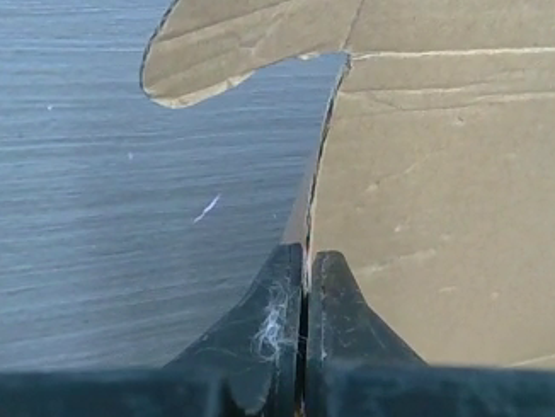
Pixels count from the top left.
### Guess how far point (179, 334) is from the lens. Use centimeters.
37.3 cm

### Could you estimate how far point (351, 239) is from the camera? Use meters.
0.193 m

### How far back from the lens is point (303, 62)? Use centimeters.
46.9 cm

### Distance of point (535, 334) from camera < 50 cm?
yes

